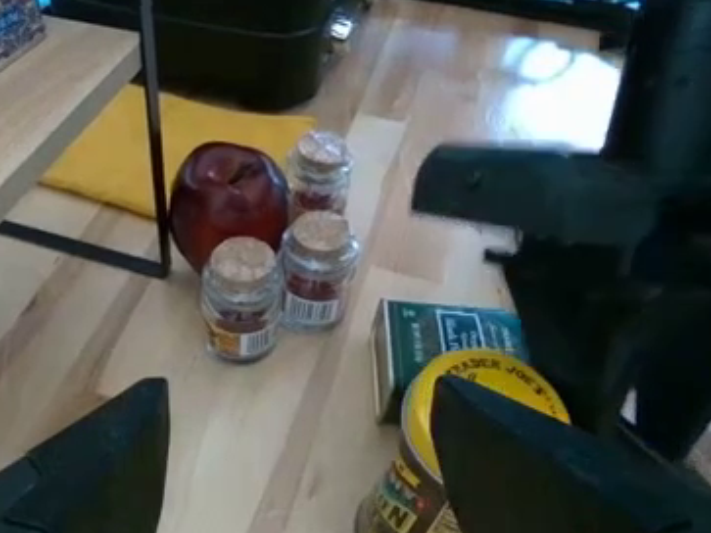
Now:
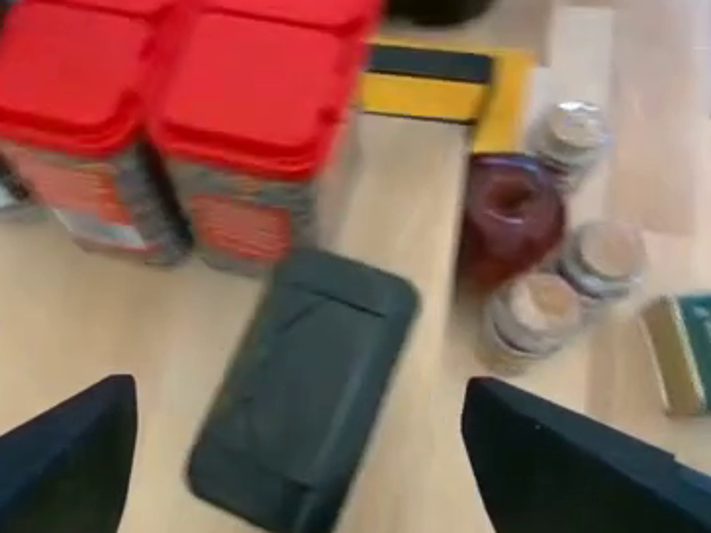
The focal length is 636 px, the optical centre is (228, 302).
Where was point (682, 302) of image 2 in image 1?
[393, 304]
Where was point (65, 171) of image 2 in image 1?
out of view
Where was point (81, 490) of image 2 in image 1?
on the gripper
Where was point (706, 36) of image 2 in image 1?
hidden
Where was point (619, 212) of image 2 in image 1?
[374, 256]
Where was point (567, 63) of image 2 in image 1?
[357, 150]
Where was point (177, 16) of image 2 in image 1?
out of view
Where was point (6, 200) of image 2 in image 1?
out of view
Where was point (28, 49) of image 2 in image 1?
out of view
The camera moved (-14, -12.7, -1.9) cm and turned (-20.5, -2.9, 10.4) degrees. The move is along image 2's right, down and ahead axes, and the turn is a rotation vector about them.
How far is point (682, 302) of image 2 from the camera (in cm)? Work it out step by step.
In image 1: (393, 304)
Lens distortion: small
Without the rotation = (393, 304) rotated by (20.5, 2.9, -10.4) degrees = (417, 29)
Parallax in y = 29 - 302 = -273 px
Pixels from centre = 29 - 302 = -273 px
Depth = (focal length · move down - pixels from centre · move ahead) / parallax = (636 · (-12.7) - (-273) · (-1.9)) / (-273) = (-8077.2 - 518.7) / (-273) = -8595.9 / (-273) = 31.5 cm
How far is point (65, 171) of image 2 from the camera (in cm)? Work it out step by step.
In image 1: out of view, so can't triangulate
Depth ≈ 17.2 cm
